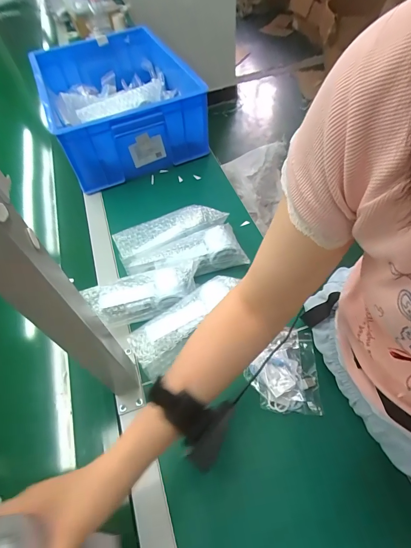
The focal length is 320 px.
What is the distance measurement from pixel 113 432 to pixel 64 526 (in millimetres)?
399

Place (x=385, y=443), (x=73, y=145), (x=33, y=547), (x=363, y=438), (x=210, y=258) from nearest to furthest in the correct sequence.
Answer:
(x=33, y=547)
(x=385, y=443)
(x=363, y=438)
(x=210, y=258)
(x=73, y=145)

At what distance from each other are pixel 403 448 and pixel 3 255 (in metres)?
0.46

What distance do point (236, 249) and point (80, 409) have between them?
1.398 feet

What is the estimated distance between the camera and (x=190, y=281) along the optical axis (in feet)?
1.70

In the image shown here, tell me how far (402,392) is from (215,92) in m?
2.62

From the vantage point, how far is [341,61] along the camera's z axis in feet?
0.63

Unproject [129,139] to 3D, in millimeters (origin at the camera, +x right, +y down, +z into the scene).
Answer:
(-166, -293, 697)

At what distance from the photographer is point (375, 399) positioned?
0.35m

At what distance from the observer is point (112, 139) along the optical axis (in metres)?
0.68

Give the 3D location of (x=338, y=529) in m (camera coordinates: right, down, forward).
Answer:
(0.167, 0.322, 0.403)

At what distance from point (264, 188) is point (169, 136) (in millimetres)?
591

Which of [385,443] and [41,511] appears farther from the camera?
[385,443]

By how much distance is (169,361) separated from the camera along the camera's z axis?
0.47 metres

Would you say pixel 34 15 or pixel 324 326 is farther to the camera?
pixel 34 15

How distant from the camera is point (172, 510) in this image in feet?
1.41

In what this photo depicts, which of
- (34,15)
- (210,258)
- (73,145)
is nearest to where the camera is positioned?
(210,258)

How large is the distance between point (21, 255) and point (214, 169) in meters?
0.62

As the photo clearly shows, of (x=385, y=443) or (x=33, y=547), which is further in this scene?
(x=385, y=443)

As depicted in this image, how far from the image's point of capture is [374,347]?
0.999 feet

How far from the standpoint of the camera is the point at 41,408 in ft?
2.23

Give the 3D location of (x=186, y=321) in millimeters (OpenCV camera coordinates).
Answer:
(-31, 75, 508)

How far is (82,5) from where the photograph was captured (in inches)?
44.16
